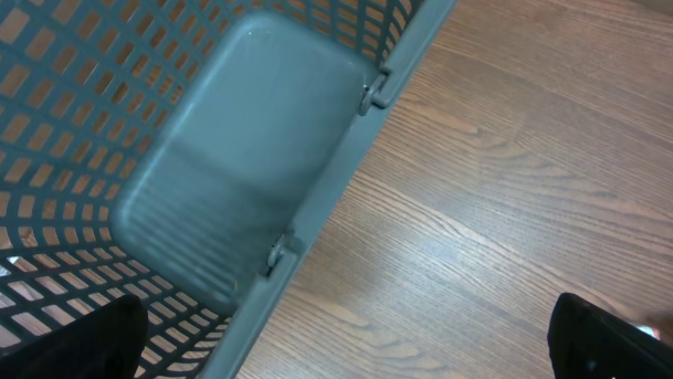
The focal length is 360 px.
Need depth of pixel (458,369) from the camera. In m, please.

0.423 metres

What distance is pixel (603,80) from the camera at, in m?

0.461 metres

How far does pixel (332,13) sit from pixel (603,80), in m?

0.362 metres

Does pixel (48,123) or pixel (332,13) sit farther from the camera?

Pixel (332,13)

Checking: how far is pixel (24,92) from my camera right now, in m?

0.299 metres

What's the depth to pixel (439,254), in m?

0.443 metres

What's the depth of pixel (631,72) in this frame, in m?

0.459 metres

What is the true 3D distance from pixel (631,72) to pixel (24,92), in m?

0.668 metres

